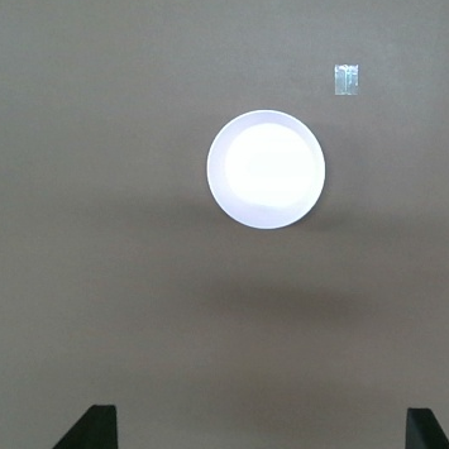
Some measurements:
For the hand to aim right at the small blank tape scrap at 348,80, up or down according to its camera?

Up.

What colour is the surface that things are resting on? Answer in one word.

grey

How far must the end effector travel sideways and vertically to aim directly at the white bowl at 263,170? No need to be exact.

Left by 25mm / up by 97mm.

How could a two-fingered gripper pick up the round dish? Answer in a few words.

pinch it by the rim

Tell me the sideways offset of the small blank tape scrap at 348,80 relative to the end effector. No need to be exact.

Right by 67mm.

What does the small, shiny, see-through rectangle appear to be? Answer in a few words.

a piece of clear tape

